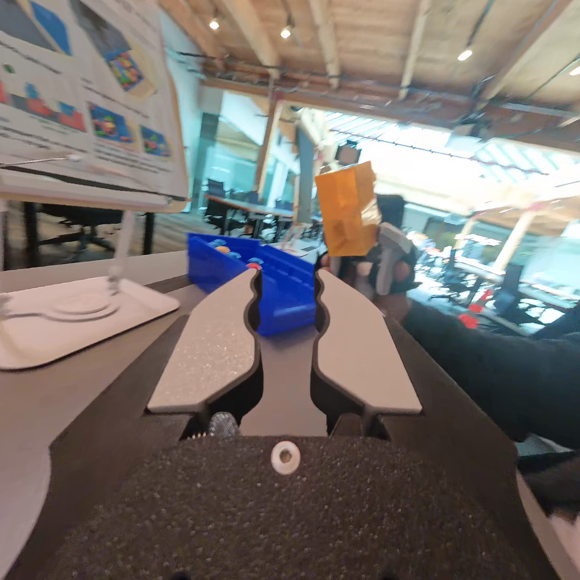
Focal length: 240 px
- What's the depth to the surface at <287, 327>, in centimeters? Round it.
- 43 centimeters, roughly.
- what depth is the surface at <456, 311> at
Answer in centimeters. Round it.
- The camera is 383 centimeters from the surface at <456, 311>.
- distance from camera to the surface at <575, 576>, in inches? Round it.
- The camera is 8 inches from the surface at <575, 576>.
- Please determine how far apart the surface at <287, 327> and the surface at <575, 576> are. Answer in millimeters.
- About 367 millimeters.
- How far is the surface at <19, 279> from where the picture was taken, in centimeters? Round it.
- I'd estimate 37 centimeters.
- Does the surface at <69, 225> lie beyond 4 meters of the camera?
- No
